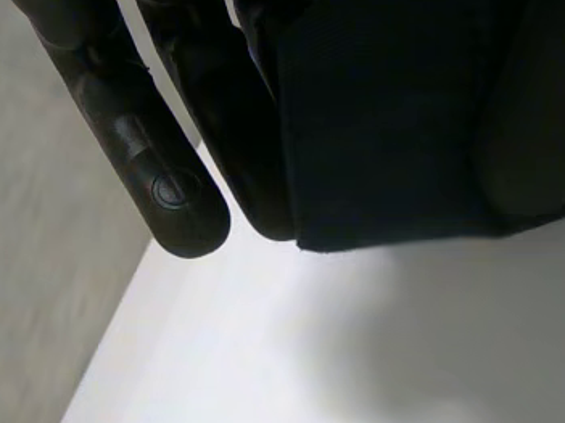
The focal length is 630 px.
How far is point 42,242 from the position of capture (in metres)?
0.506

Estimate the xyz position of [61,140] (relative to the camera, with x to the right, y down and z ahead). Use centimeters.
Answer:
(-17.1, -5.5, 52.3)

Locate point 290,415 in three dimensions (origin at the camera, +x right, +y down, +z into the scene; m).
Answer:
(0.003, 0.063, 0.192)

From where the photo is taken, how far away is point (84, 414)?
434 millimetres

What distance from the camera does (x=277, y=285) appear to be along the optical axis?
0.251m

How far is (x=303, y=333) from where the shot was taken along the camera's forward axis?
0.211 meters

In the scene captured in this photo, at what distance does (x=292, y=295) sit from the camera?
0.236 m

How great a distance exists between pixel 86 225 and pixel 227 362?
0.989 ft

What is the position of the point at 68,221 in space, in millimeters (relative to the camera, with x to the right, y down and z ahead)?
(-166, 8, 517)

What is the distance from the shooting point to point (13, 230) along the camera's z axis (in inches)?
19.67

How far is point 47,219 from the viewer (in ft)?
1.675

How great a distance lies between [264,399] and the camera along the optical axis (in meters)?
0.211

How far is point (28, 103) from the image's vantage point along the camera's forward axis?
0.516m

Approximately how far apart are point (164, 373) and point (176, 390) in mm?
29
